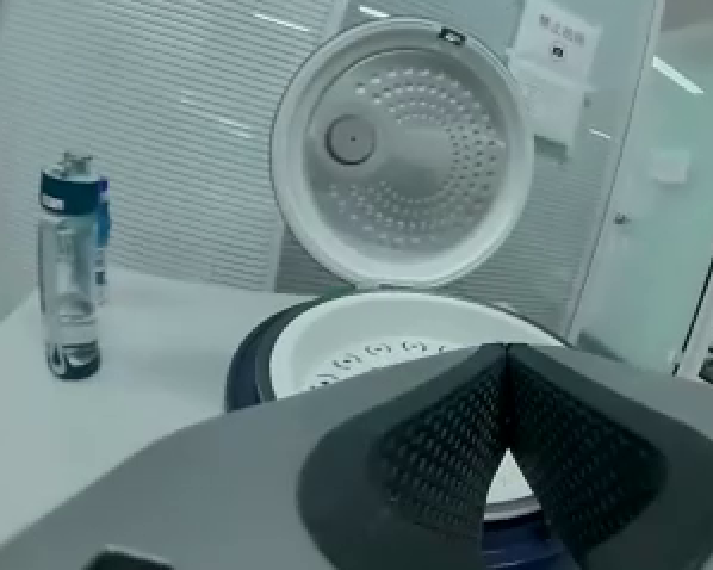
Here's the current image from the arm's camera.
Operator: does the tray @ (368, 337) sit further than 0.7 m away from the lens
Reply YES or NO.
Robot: NO
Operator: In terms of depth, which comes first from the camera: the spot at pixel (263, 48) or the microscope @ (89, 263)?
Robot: Can't see any microscope
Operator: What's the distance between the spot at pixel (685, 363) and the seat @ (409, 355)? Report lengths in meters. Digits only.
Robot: Not visible
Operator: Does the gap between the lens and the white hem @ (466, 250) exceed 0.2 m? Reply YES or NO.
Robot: Can't see any white hem
